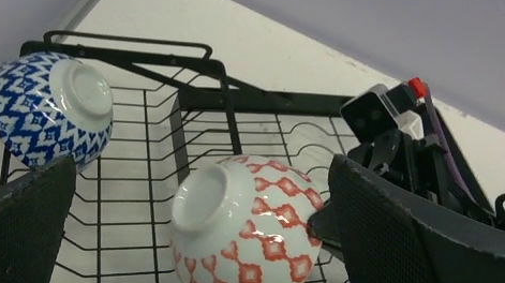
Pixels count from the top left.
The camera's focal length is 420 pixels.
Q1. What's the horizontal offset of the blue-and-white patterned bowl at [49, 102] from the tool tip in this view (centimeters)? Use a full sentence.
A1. Lining my fingers up with the blue-and-white patterned bowl at [49, 102] takes a sideways move of 12.2 cm left.

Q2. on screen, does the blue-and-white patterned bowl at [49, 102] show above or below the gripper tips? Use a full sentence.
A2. The blue-and-white patterned bowl at [49, 102] appears above the gripper tips in the picture.

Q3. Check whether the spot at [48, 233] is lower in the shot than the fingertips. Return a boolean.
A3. True.

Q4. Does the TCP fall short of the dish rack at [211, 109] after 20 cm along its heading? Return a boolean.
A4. True

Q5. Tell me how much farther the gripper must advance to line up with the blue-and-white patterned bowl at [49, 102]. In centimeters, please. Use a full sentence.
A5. Along the gripper's pointing direction, the blue-and-white patterned bowl at [49, 102] lies ahead of the fingertips by 14.2 cm.

